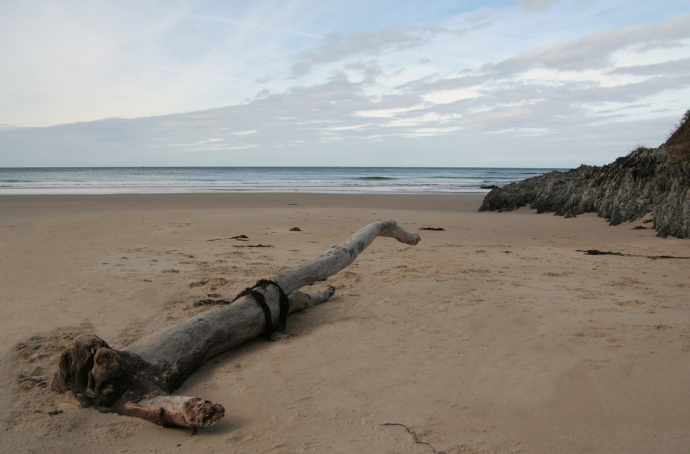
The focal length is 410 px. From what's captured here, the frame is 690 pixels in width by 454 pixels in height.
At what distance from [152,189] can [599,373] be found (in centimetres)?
2751

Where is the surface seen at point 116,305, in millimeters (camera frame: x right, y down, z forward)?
(-2195, 752, 4025)

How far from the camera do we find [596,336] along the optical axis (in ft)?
10.7

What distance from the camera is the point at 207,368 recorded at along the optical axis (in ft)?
9.56

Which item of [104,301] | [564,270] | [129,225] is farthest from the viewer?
[129,225]

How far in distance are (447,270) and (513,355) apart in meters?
2.71

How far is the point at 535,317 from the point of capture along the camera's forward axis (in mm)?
3736

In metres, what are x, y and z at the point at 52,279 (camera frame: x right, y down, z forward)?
(-3.37, 0.60, 4.83)

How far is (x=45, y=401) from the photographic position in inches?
95.7

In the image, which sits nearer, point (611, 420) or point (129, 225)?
point (611, 420)

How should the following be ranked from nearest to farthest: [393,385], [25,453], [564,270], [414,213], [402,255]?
[25,453] → [393,385] → [564,270] → [402,255] → [414,213]

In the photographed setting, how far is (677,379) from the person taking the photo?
2.57 meters

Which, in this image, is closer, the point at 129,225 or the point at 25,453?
the point at 25,453

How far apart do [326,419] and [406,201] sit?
16.1 meters

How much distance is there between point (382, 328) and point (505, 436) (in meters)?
1.61

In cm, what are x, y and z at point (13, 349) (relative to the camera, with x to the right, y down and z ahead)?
(-239, 88, 303)

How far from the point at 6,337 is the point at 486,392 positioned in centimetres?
353

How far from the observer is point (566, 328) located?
345 cm

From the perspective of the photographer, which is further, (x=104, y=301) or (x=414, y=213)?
(x=414, y=213)

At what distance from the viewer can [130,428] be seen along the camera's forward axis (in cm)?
222

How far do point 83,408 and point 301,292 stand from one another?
2077mm

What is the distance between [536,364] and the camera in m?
2.84

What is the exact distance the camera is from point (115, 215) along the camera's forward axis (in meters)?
11.4
